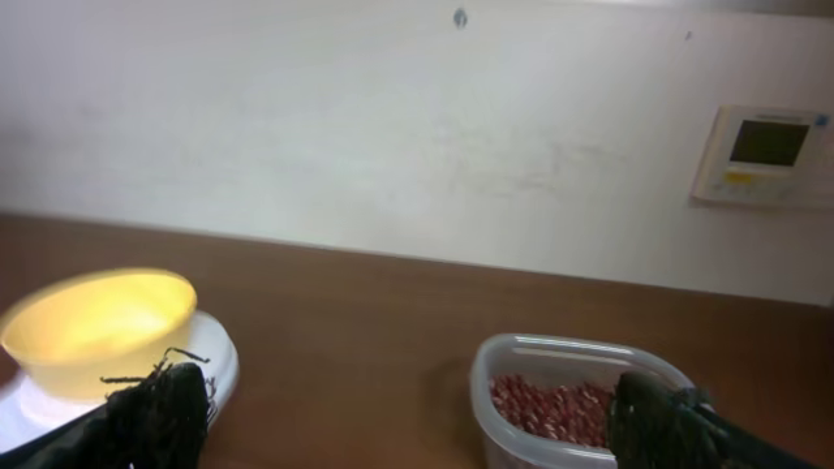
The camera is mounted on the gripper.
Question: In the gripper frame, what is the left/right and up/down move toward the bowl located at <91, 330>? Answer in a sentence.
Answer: Aligning the claw with the bowl located at <91, 330> in the gripper's own frame takes 27.0 cm left and 14.8 cm down.

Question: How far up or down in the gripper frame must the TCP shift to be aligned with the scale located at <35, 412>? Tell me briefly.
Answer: Estimate: 15.7 cm down.

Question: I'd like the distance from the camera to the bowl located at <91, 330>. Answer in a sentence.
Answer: The camera is 35.0 cm from the bowl located at <91, 330>.

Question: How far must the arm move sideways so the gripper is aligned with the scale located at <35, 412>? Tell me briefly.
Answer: Approximately 25.7 cm left.

